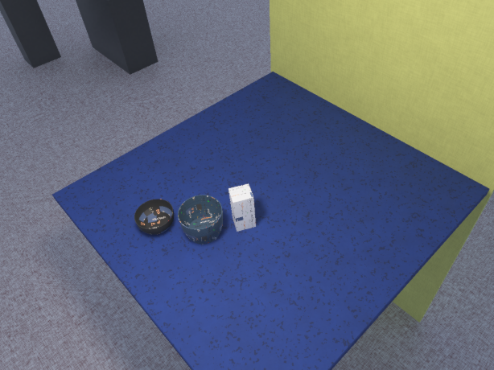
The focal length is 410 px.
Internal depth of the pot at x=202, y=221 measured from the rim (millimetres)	82
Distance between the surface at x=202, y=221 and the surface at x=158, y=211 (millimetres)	137
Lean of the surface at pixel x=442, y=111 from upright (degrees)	0
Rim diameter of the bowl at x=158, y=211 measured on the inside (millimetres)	106
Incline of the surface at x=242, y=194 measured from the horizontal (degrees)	0
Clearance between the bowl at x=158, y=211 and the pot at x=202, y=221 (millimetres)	27
